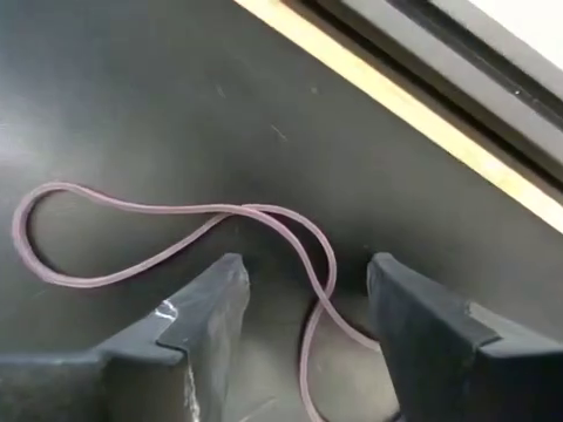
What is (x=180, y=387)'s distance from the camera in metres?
0.055

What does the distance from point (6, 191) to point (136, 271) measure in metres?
0.042

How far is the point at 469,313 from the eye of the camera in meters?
0.070

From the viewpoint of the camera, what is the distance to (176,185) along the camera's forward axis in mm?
106

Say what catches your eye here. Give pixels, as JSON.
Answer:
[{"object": "thin rubber band", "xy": [164, 254]}]

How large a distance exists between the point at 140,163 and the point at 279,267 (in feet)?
0.160

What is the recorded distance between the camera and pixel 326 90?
0.107 m

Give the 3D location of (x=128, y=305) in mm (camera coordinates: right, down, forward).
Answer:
(-43, 27, 107)

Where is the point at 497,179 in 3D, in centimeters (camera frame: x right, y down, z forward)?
(6.2, -0.9, 10.9)

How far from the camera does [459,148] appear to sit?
0.108 m

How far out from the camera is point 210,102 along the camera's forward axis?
4.16 inches

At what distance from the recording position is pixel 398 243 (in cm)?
11.0

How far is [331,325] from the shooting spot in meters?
0.111

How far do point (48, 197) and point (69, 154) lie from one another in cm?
1.3

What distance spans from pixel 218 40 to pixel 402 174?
0.064 metres
